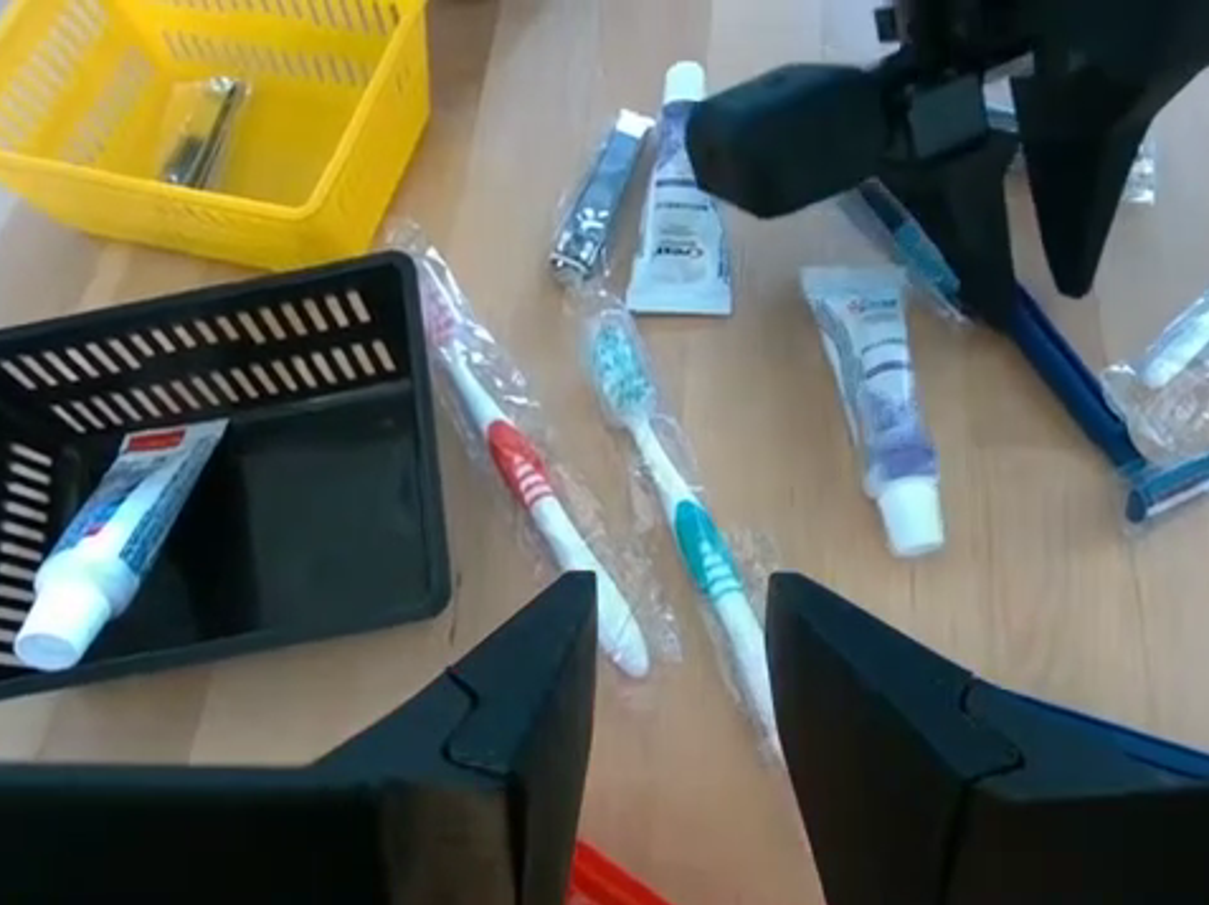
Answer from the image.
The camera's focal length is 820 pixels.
To be centred horizontally in the shot, must the black basket seen at 305,553 move to the right or to the left?
=> right
Relative to the tube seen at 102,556, is the black basket seen at 305,553 on the left or the right in the image?
=> right
With respect to the yellow basket seen at 46,115, what is the relative position of the black basket seen at 305,553 along the camera's left/right, up/down and forward/back axes?
=> right 11.3 cm / down 16.1 cm / back 4.0 cm
Is the tube less than 6 cm wide from edge to edge?
=> yep
